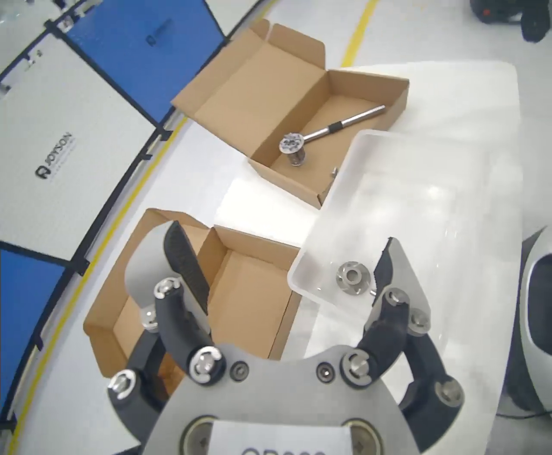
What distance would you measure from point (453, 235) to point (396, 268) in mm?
322

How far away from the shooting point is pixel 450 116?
397 mm

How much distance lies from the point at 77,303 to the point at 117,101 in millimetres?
1641

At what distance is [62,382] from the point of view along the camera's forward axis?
48.49 inches

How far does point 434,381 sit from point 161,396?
95 millimetres

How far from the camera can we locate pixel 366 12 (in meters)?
1.627

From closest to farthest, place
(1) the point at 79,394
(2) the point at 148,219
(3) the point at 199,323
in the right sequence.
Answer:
1. (3) the point at 199,323
2. (2) the point at 148,219
3. (1) the point at 79,394

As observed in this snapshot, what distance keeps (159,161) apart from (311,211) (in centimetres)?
184.7

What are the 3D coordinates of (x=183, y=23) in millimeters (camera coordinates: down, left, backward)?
(-2000, 875, -1853)

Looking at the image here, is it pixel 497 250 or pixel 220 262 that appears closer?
pixel 497 250

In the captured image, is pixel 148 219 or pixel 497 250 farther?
pixel 148 219

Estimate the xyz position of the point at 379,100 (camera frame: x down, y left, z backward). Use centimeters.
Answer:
(-30.9, -25.3, -47.8)

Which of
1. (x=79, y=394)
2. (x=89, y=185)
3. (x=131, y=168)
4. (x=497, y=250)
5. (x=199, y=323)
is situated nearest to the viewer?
(x=199, y=323)

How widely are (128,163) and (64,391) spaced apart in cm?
175.6

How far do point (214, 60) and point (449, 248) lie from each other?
680mm

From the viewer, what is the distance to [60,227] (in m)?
1.483

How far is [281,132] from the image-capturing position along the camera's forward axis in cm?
50.9

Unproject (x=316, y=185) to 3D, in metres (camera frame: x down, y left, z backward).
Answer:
(-0.097, -0.095, -0.455)

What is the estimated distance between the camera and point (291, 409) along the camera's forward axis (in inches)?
2.05

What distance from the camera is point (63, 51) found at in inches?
49.40

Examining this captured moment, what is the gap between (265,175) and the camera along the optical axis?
19.11 inches

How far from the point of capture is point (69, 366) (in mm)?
1262

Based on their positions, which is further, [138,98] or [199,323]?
[138,98]
